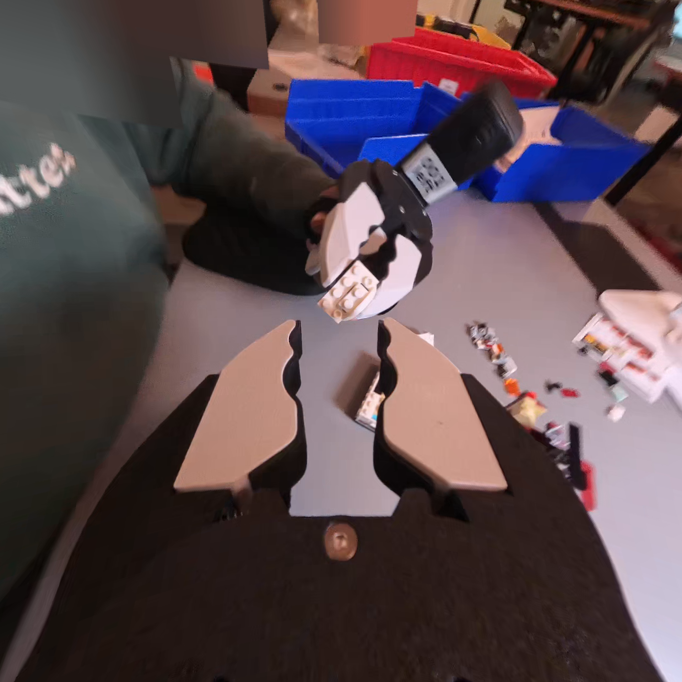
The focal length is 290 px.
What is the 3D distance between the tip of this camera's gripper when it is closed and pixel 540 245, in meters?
0.48

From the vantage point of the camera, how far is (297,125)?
48.3cm

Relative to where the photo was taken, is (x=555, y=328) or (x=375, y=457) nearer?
(x=375, y=457)

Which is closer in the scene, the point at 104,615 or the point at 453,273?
the point at 104,615

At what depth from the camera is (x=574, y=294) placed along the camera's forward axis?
1.324ft

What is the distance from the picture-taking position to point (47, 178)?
15.9cm

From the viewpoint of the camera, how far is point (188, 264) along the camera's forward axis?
1.059 ft

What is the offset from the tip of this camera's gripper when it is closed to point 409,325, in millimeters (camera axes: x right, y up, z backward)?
(77, 9, -177)

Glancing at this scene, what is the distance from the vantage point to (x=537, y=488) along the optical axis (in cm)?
6.2

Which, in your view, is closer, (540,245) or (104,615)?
(104,615)

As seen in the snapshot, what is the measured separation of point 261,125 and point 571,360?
25.96 inches

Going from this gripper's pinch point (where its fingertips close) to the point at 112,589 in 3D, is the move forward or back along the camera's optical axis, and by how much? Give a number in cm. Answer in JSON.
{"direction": "back", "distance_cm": 9.7}

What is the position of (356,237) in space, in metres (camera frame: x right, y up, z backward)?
(0.009, 0.061, -0.167)

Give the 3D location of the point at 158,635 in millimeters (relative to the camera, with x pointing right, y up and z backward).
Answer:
(-25, -41, -40)

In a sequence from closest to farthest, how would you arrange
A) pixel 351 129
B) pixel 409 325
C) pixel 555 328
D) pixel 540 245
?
1. pixel 409 325
2. pixel 555 328
3. pixel 540 245
4. pixel 351 129

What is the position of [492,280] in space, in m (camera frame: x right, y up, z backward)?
(0.208, 0.083, -0.392)

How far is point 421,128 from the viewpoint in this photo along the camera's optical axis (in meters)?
0.58

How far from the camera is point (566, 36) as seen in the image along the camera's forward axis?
3040mm

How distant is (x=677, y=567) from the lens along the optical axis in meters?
0.22

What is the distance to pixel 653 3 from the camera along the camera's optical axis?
2.15m

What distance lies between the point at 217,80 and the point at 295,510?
1145 millimetres

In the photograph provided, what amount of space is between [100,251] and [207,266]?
12.3cm

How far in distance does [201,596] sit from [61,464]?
0.19 meters

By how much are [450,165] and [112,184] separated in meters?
0.25

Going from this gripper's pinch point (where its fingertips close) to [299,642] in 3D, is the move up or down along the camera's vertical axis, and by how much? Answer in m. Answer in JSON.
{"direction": "down", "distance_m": 0.050}

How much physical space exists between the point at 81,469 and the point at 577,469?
1.058 feet

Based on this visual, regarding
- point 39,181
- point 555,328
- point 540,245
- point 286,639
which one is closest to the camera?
point 286,639
